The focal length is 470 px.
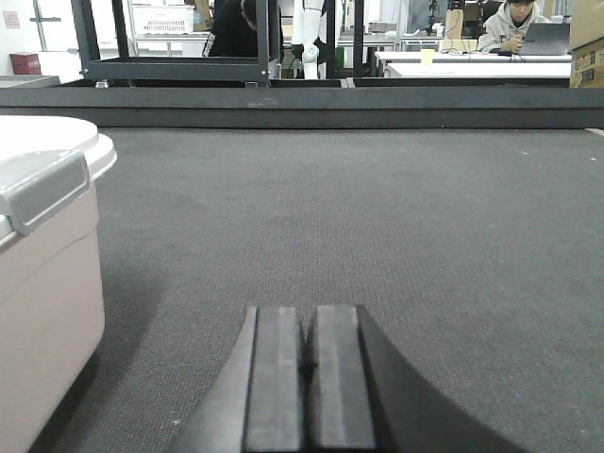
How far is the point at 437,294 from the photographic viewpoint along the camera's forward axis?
1.265ft

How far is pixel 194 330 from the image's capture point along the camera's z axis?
1.129 ft

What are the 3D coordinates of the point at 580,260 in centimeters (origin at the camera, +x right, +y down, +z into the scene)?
(25.9, 4.5, 43.7)

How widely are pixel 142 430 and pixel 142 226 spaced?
30.6 cm

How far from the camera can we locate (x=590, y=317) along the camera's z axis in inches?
14.03

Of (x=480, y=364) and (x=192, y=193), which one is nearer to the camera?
(x=480, y=364)

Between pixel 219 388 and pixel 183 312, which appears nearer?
pixel 219 388

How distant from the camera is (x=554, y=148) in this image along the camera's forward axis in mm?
789

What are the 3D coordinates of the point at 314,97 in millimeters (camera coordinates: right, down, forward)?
(27, -228, 938)

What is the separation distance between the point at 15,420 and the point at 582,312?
37.9cm

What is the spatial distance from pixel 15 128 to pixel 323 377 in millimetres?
292

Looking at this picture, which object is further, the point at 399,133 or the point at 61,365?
the point at 399,133

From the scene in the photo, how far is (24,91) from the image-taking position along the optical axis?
963 mm

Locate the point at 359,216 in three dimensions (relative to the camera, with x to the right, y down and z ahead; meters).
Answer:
(0.066, 0.006, 0.534)

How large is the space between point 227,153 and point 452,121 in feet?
1.493

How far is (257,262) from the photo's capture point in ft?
1.437

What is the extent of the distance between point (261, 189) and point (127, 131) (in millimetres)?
494

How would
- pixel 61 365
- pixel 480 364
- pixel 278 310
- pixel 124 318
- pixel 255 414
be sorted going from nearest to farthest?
pixel 255 414 < pixel 278 310 < pixel 61 365 < pixel 480 364 < pixel 124 318

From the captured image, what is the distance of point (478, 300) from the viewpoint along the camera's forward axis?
378 mm

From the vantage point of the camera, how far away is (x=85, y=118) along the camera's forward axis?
98.8 cm

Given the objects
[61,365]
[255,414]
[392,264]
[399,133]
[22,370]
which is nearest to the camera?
[255,414]

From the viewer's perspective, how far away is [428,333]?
1.119 feet

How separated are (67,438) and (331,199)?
39.1cm
